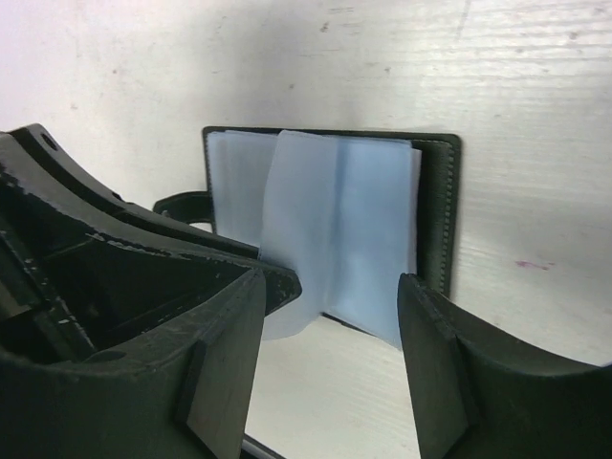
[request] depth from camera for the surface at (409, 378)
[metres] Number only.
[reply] 0.124
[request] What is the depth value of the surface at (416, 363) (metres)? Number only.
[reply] 0.112
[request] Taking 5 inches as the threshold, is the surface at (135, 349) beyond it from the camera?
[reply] No
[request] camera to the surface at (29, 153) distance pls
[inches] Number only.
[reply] 6.0
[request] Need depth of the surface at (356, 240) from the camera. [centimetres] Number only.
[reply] 20.4
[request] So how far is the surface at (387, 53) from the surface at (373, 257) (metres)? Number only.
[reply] 0.093
